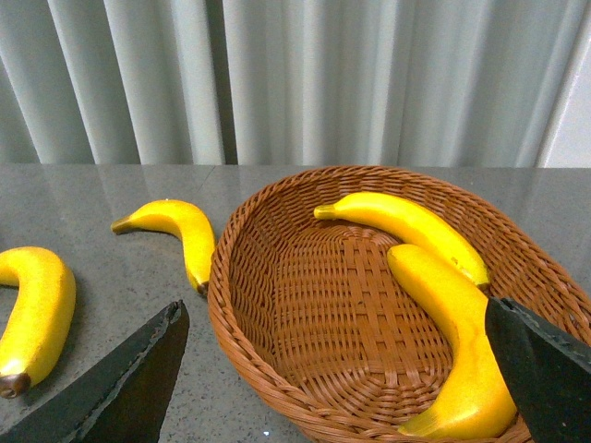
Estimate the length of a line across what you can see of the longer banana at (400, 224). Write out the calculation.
True span ≈ 15.7 cm
Edge pixels: (340, 199), (481, 258)
Apparent span = √((481 − 340)² + (258 − 199)²) = 153 px
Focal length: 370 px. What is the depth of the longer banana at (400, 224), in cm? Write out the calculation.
Distance = focal length × true span / apparent span = 370 × 15.7 / 153 = 38.0 cm
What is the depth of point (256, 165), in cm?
63.9
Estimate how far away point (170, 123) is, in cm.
64.6
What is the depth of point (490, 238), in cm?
33.4
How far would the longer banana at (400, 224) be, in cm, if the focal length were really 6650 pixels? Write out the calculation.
Distance = focal length × true span / apparent span = 6650 × 15.7 / 153 = 682.4 cm
